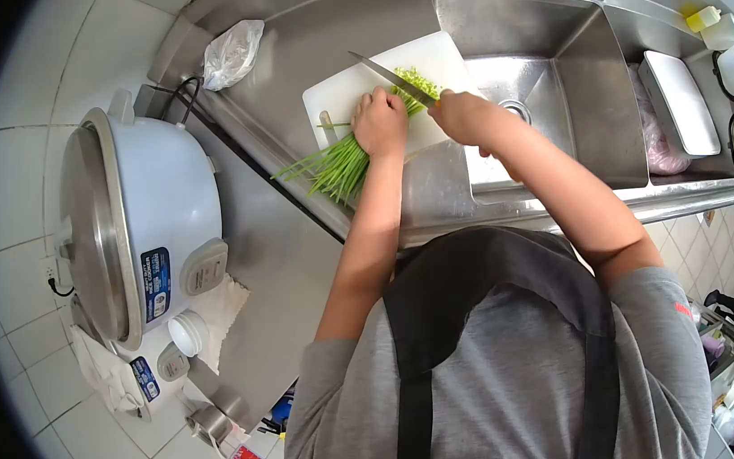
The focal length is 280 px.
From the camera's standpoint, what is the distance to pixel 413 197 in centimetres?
52.9

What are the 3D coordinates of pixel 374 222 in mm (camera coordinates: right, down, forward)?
(10, -9, 378)

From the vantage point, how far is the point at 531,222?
1.308ft

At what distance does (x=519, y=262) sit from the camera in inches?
7.84

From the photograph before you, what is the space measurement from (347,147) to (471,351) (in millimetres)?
370

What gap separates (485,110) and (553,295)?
0.192 m

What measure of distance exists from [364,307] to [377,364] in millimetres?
104

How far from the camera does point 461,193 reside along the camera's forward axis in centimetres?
44.9

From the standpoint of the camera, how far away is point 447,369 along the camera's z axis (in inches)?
7.45

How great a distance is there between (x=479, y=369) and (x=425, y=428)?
62 millimetres

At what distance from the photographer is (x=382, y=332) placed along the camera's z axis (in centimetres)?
23.7

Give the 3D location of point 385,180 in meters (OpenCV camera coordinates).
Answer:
(0.026, -0.070, 0.392)

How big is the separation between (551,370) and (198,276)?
493 millimetres

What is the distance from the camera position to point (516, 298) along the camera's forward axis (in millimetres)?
213

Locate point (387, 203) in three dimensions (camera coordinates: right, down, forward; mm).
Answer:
(29, -37, 387)

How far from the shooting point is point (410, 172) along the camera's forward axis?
1.646 feet

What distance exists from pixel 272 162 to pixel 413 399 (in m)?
0.437

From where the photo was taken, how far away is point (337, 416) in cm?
19.2
